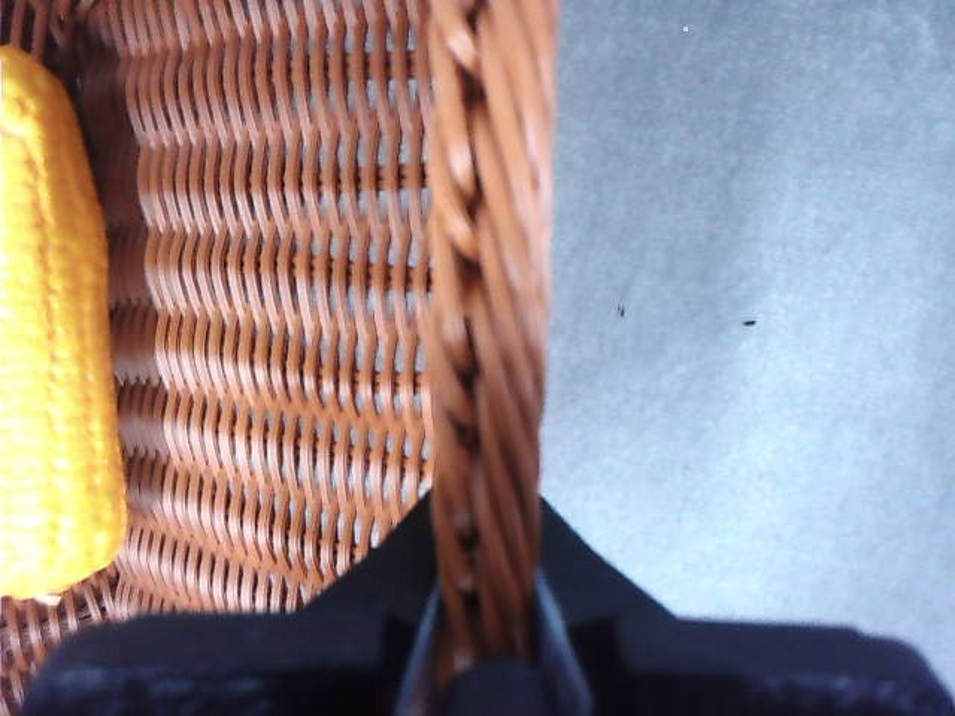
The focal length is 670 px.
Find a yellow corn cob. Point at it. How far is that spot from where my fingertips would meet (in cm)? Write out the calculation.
Where the fingertips would meet: at (488, 485), depth ≈ 13.4 cm
Yellow corn cob: at (52, 330), depth ≈ 20.2 cm
Forward = object depth - fingertip depth = 20.2 - 13.4 = 6.8 cm
Right of the fingertips ≈ -13.0 cm
Down from the fingertips ≈ -3.4 cm
Total distance = √(forward² + right² + down²) = √(6.8² + (-13.0)² + (-3.4)²) = 15.1 cm
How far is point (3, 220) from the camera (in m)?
0.196
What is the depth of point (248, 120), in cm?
19.6
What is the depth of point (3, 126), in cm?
19.5
